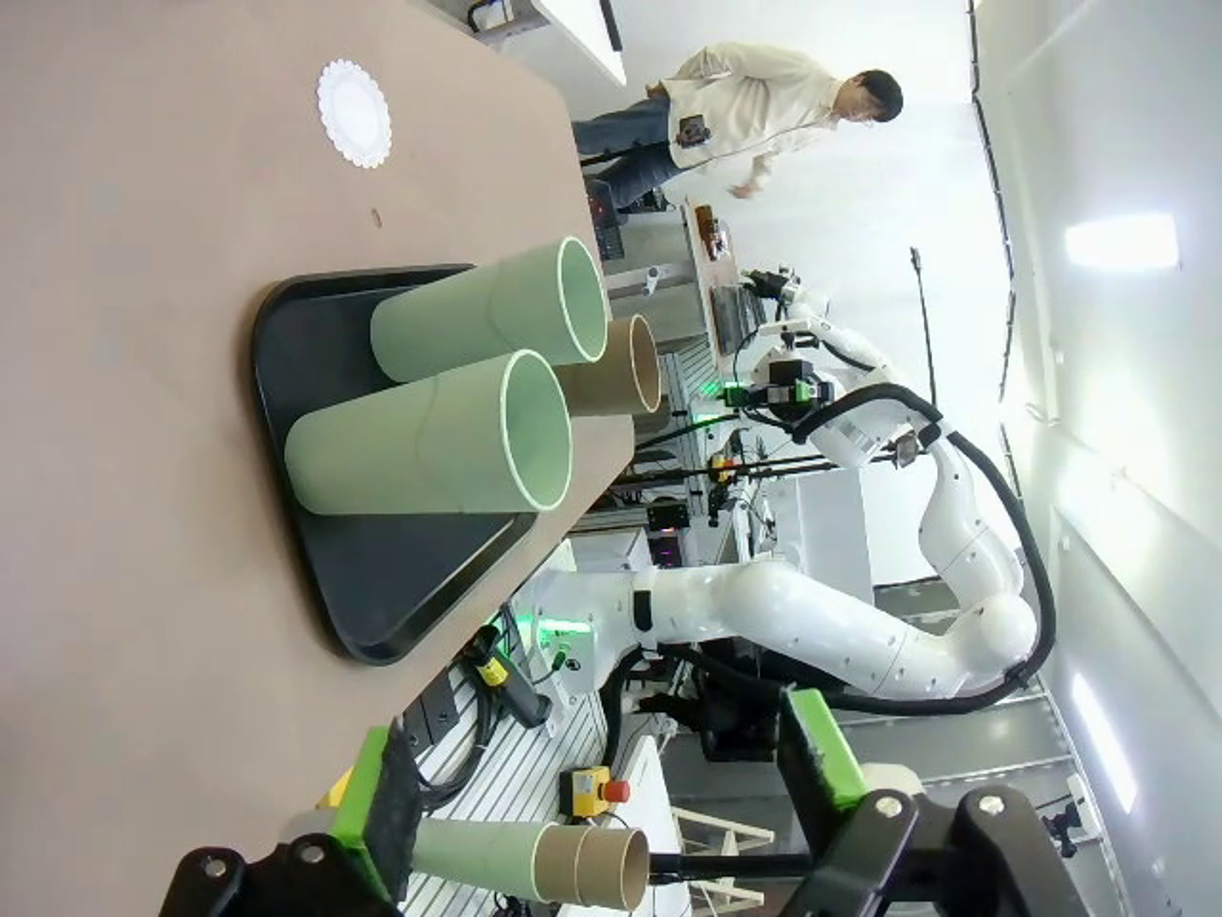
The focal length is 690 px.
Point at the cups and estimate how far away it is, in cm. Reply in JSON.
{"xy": [466, 319], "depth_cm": 44.7}
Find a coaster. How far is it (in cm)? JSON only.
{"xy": [356, 113], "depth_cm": 47.5}
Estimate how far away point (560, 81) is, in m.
2.742
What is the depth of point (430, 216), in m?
0.578
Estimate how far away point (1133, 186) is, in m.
2.054
